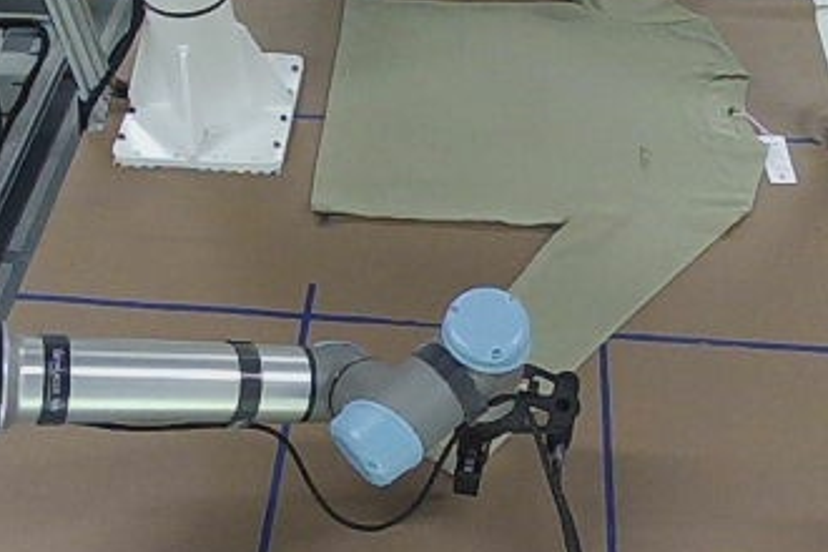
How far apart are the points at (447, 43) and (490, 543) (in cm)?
91.0
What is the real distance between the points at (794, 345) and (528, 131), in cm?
52.4
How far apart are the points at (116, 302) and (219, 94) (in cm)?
35.7
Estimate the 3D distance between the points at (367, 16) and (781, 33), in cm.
72.6
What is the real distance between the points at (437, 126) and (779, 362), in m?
0.63
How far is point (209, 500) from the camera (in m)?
1.10
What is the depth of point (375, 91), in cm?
151.5
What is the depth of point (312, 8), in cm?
164.4
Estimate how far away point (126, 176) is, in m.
1.40
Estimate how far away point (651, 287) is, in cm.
127.8
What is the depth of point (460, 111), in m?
1.49
